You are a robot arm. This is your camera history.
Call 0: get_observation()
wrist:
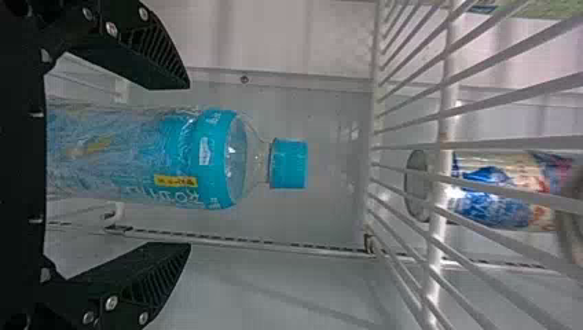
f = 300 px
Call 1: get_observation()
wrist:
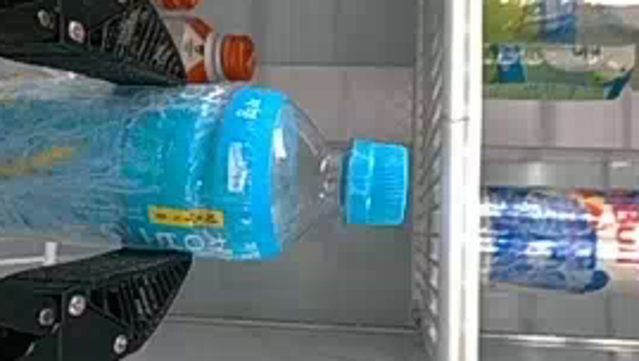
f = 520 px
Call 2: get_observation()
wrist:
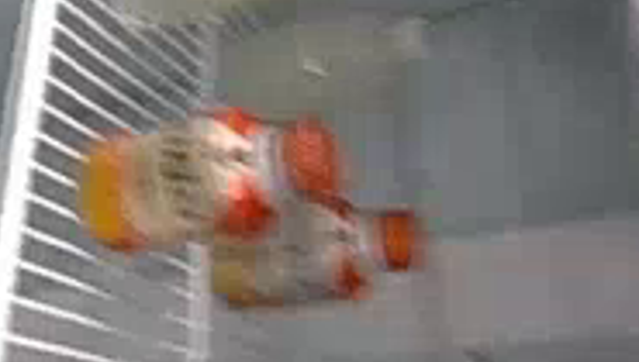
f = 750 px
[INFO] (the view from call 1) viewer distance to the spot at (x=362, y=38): 57.1 cm.
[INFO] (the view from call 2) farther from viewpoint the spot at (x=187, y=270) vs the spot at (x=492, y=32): The spot at (x=492, y=32).
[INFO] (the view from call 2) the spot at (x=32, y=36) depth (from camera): 38.1 cm.
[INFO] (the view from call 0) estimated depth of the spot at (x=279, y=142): 19.0 cm.
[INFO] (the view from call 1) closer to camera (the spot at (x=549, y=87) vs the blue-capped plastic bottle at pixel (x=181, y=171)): The blue-capped plastic bottle at pixel (x=181, y=171).
